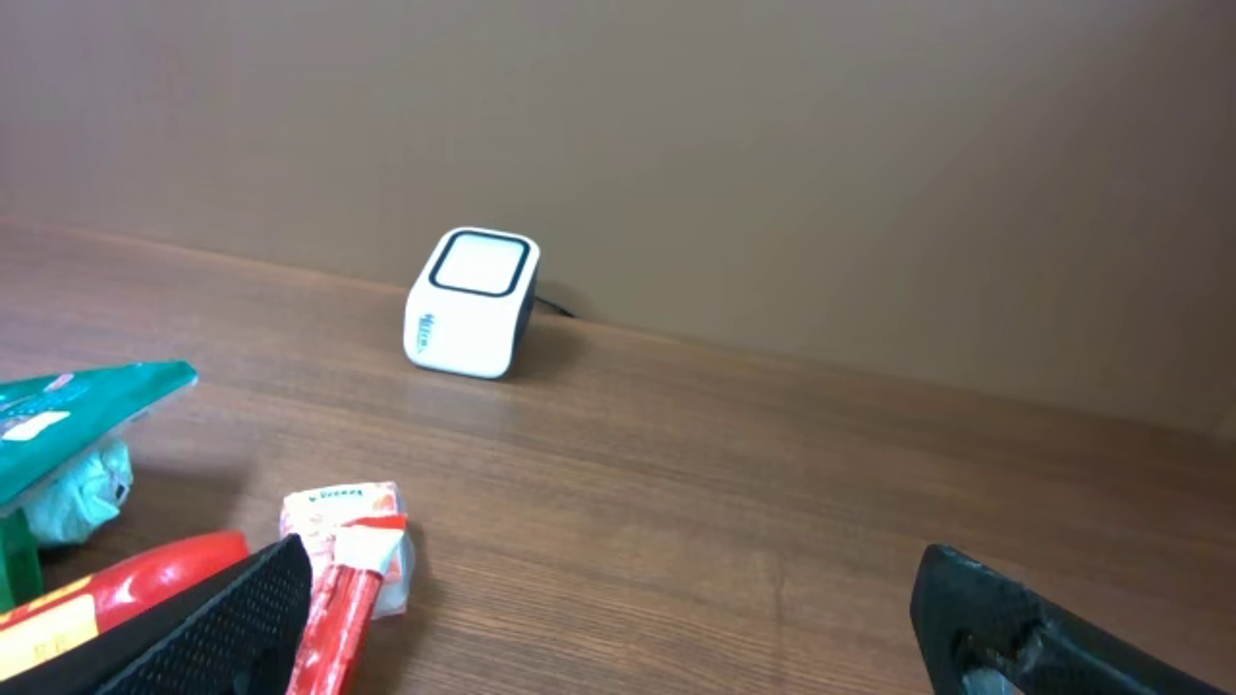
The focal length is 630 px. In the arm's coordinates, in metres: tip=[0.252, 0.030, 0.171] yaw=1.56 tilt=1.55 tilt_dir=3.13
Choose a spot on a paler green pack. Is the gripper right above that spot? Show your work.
Paler green pack: pixel (66, 412)
Where the gripper would land: below the image
Gap right in the image ≈ -0.239 m
Gap up in the image ≈ 0.170 m
Image right, in the arm's axes = (cos(yaw), sin(yaw)) = (cos(1.56), sin(1.56)) = (0.011, 1.000)
Image up, in the arm's axes = (-sin(yaw), cos(yaw)) = (-1.000, 0.011)
Move = gap right * image right + gap up * image up = -0.239 * (0.011, 1.000) + 0.170 * (-1.000, 0.011) = (-0.173, -0.237) m
New position = tip + move = (0.252, 0.030) + (-0.173, -0.237) = (0.079, -0.207) m
Length of the move = sqrt((-0.173)^2 + (-0.237)^2) = 0.293 m
Lined up (within 0.02 m)? 0.293 >= 0.02, so no
